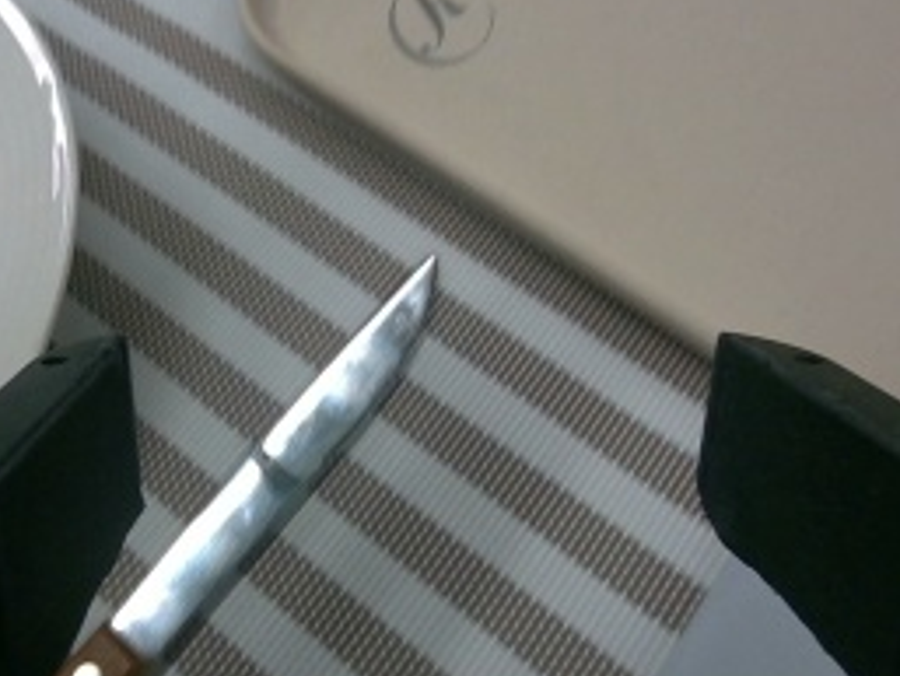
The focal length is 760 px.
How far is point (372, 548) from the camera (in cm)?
15.8
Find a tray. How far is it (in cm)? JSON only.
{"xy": [765, 92], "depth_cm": 19.3}
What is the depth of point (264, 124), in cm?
20.2
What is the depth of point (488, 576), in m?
0.155
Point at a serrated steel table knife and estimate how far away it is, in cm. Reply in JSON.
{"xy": [274, 478], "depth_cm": 16.3}
